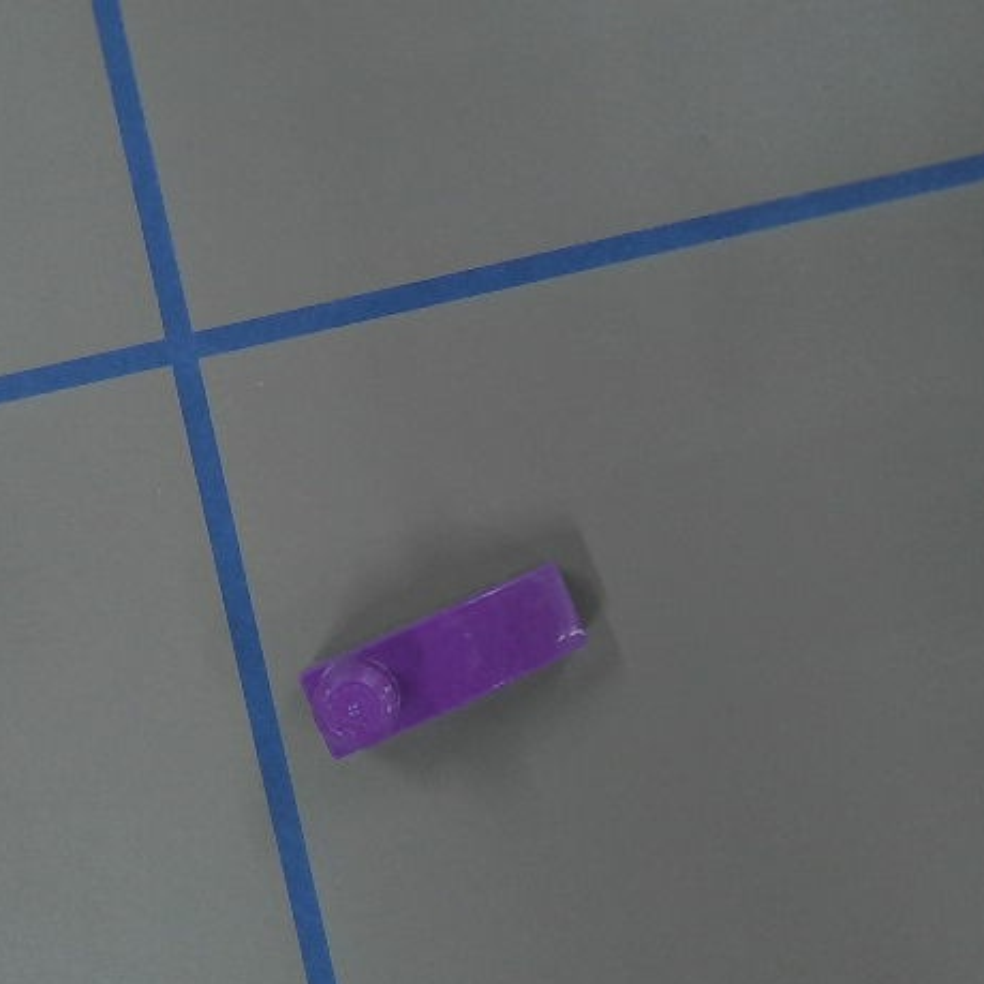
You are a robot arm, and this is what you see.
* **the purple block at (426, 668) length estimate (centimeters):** 9
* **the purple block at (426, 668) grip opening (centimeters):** 3
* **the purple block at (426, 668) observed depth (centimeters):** 32
